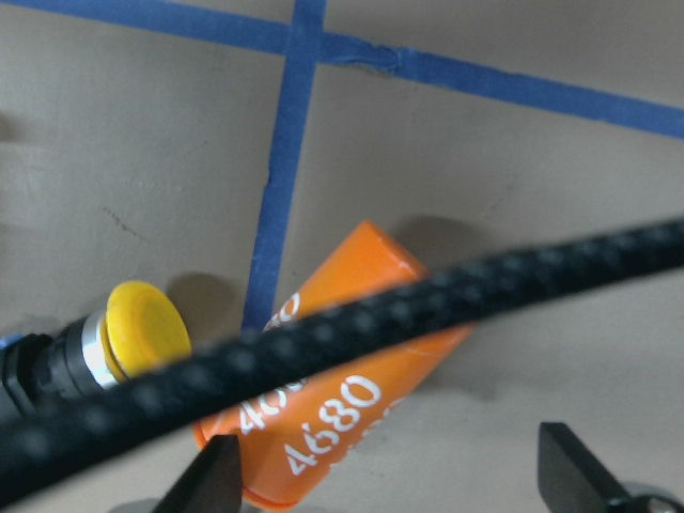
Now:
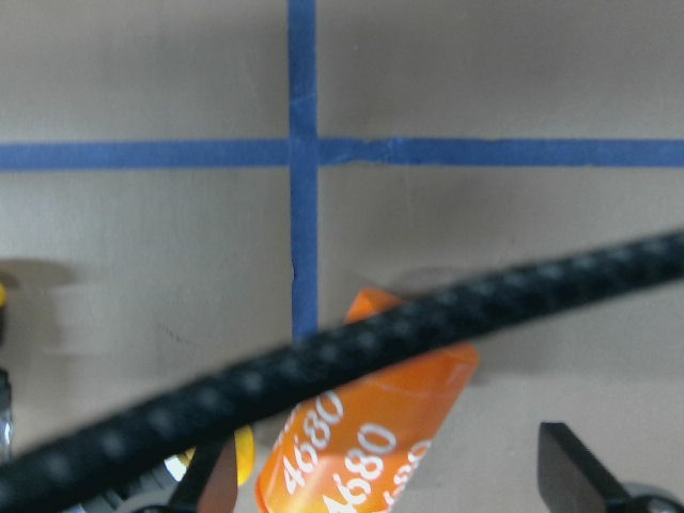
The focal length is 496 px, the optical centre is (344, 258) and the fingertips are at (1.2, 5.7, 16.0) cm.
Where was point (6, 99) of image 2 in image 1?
out of view
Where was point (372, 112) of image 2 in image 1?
[387, 15]
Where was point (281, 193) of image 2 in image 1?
[271, 85]
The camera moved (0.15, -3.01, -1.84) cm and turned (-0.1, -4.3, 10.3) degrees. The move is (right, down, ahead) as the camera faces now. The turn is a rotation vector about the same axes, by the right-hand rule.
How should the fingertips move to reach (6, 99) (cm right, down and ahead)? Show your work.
Match in image 1: out of view, so can't triangulate
Depth ≈ 18.2 cm
Right of the camera = (x − centre x) × depth ÷ focal length = (6 − 344) × 18.2 ÷ 496 = -12.4 cm
Down from the camera = (y − centre y) × depth ÷ focal length = (99 − 258) × 18.2 ÷ 496 = -5.8 cm
Offset = (right, down, depth) − fingertips = (-12.4, -5.8, 18.2) − (1.2, 5.7, 16.0) = (-13.6, -11.5, 2.2) cm
Is that point where the fingertips would close? no
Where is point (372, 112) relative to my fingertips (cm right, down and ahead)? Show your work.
Match in image 1: (387, 15)
Lens distortion: small
Without the rotation = (387, 15) rotated by (0.1, 4.3, -10.3) degrees = (380, 5)
Disparity in y = 5 − 112 = -107 px
Pixels from centre = 5 − 258 = -253 px
Depth = (focal length × move down − pixels from centre × move ahead) ÷ disparity = (496 × (-3.01) − (-253) × (-1.84)) ÷ (-107) = (-1492.96 − 465.52) ÷ (-107) = -1958.48 ÷ (-107) = 18.3 cm
Right of the camera = (x − centre x) × depth ÷ focal length = (372 − 344) × 18.3 ÷ 496 = 1.0 cm
Down from the camera = (y − centre y) × depth ÷ focal length = (112 − 258) × 18.3 ÷ 496 = -5.4 cm
Offset = (right, down, depth) − fingertips = (1.0, -5.4, 18.3) − (1.2, 5.7, 16.0) = (-0.2, -11.1, 2.3) cm
Is that point where the fingertips would close? no
